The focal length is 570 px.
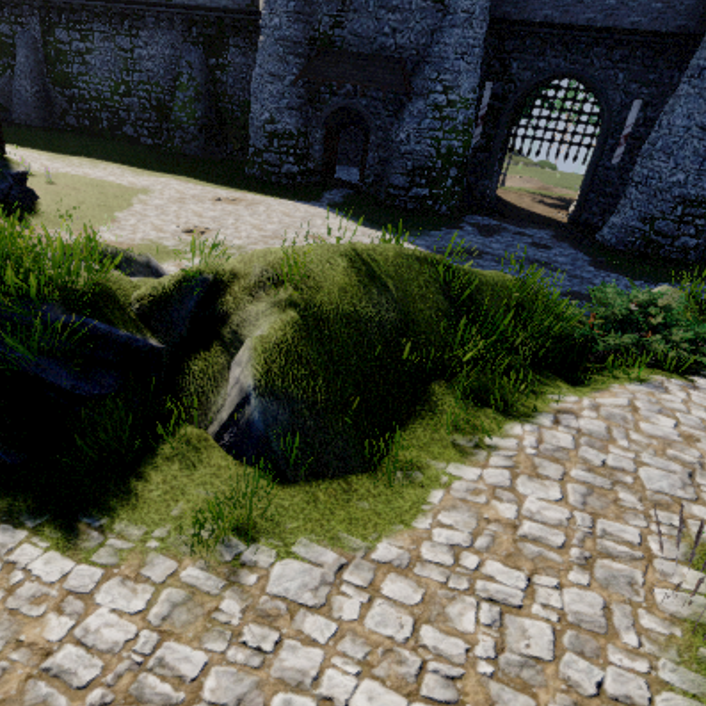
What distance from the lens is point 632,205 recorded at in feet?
94.1

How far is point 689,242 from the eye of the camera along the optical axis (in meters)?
28.2

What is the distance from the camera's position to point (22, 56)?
39739mm

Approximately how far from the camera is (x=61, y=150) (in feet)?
111

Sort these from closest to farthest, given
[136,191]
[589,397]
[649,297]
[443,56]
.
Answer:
1. [589,397]
2. [649,297]
3. [136,191]
4. [443,56]

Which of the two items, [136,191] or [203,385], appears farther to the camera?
[136,191]

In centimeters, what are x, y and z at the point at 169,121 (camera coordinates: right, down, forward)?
(-1166, -1416, 3699)

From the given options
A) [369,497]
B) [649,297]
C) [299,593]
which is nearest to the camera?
[299,593]

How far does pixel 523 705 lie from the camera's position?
3.54m

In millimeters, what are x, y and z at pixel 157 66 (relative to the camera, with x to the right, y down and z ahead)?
(-12583, -17752, 37768)

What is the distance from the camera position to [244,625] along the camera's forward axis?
387cm

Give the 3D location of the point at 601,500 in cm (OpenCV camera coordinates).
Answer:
(235, 145, 555)

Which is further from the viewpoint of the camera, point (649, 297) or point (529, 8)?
point (529, 8)

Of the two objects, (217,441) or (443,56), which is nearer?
(217,441)

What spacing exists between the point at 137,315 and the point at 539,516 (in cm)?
490

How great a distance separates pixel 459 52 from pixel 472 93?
1.84m

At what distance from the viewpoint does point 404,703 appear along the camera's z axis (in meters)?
3.45

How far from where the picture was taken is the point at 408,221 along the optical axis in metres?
29.0

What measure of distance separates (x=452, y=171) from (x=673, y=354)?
76.9ft

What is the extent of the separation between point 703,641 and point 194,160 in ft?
118

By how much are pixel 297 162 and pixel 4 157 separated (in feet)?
51.6

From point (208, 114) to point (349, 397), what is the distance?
118 feet

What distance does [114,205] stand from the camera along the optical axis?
23944mm
